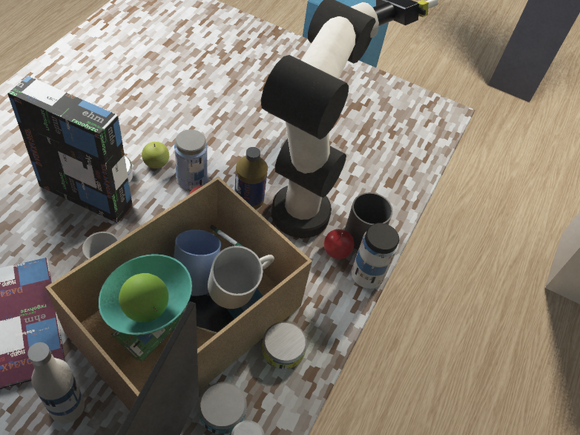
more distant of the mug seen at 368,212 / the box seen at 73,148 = The mug.
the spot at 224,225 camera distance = 4.3 feet.
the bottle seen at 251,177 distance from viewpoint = 4.3 feet.
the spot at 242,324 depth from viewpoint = 3.5 feet.
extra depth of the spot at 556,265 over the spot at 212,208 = 3.2 feet.
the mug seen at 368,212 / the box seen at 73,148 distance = 2.1 feet.
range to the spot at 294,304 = 4.0 feet.
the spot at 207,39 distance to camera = 5.7 feet.
